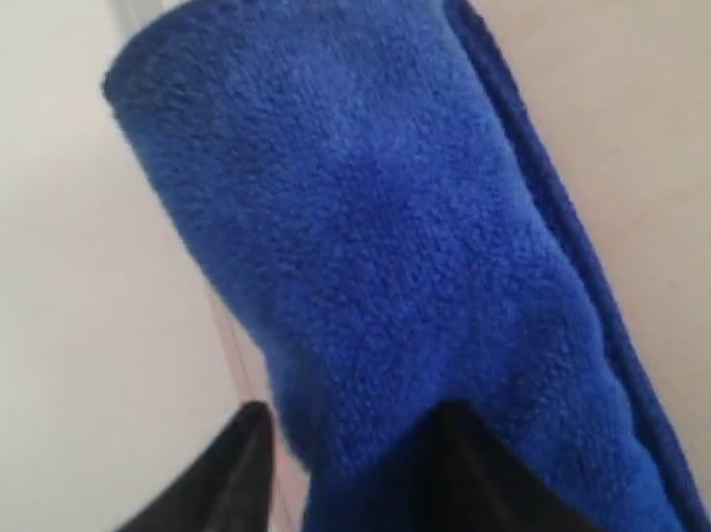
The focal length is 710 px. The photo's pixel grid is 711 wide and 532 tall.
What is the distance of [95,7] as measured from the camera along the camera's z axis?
0.635 ft

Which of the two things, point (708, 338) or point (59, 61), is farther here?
point (59, 61)

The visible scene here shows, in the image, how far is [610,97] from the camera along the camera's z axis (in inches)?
5.69

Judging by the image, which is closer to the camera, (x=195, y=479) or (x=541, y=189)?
(x=195, y=479)

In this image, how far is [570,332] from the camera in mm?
118

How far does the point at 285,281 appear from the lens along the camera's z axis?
10.7 cm

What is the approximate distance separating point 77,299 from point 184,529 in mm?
132

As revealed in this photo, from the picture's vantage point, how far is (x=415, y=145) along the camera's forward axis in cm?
11.4

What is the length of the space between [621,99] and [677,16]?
0.72 inches

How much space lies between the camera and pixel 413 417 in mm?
111

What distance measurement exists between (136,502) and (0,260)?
0.081m

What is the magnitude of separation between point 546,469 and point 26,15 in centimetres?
18.4

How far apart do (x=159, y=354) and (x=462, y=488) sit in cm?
10.7

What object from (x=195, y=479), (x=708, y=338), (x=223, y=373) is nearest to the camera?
(x=195, y=479)

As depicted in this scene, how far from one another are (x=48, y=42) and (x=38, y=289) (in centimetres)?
7.0

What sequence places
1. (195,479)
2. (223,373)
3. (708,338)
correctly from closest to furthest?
(195,479)
(708,338)
(223,373)

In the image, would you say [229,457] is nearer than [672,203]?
Yes

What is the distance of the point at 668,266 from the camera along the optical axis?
141mm

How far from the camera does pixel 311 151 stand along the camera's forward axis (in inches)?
4.23

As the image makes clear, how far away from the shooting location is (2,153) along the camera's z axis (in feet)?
0.684

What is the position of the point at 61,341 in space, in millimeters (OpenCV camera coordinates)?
(-83, 21, 202)

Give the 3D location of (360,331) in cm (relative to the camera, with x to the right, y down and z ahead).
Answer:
(0.1, 1.0, 10.7)

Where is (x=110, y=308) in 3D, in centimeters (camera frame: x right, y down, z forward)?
(-6.7, 1.2, 19.5)
